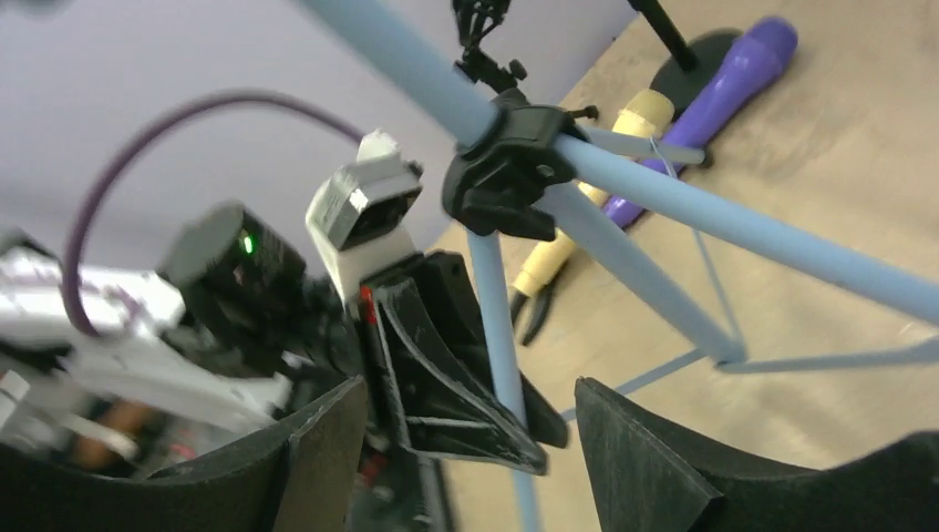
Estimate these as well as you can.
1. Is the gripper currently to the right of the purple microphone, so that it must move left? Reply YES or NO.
NO.
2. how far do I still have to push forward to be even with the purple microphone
34.3 centimeters.
